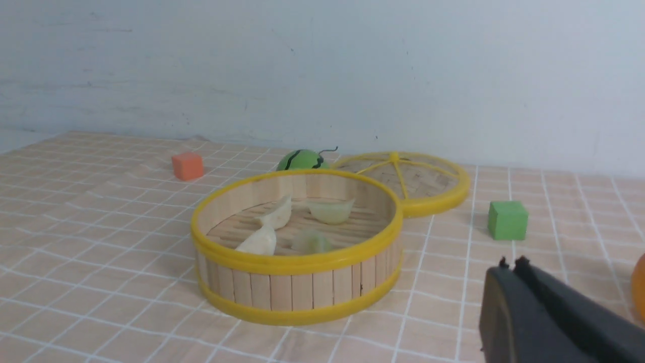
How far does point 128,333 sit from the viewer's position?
1.136 feet

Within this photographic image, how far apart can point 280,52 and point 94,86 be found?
0.357 m

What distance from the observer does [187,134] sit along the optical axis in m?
0.792

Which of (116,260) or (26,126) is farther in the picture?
(26,126)

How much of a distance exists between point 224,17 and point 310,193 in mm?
352

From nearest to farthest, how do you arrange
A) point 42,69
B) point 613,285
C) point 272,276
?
point 272,276 < point 613,285 < point 42,69

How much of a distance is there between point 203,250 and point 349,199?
18.0cm

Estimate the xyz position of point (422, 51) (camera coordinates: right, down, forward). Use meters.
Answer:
(0.140, -0.192, 0.636)

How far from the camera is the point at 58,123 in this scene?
859mm

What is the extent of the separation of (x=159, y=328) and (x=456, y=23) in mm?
516

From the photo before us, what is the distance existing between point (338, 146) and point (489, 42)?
0.854 ft

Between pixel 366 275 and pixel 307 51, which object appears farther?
pixel 307 51

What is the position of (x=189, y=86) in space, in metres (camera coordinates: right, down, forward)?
(-0.219, -0.169, 0.756)

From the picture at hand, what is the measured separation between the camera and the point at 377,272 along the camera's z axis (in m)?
0.374

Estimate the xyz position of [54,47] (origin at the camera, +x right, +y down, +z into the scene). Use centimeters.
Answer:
(-46.3, -24.7, 79.6)

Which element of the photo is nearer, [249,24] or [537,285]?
[537,285]

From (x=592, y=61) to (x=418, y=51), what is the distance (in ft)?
0.720

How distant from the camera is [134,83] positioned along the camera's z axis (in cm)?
78.2

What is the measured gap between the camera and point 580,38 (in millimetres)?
579

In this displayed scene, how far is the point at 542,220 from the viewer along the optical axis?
0.510m

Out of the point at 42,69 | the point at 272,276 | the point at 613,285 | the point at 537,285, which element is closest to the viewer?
the point at 537,285

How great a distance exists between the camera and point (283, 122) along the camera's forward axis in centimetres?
73.5

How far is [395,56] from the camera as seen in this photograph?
648 mm
